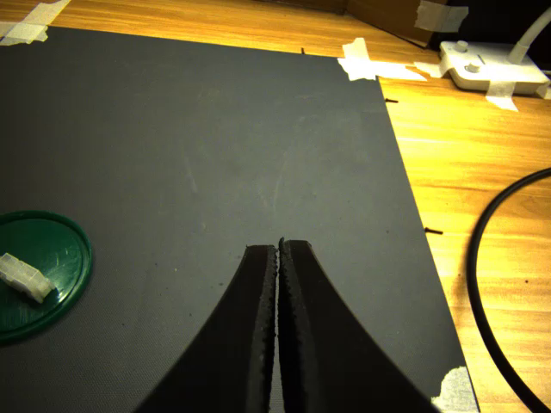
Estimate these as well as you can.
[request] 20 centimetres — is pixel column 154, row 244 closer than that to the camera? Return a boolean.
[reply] False
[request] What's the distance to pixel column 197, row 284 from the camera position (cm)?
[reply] Looks like 28.8 centimetres.
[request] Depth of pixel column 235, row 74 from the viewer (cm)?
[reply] That's 41.9 centimetres.
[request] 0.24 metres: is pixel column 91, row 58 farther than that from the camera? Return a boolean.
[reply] True
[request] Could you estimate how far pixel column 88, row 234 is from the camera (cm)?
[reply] It's about 30.2 centimetres away.
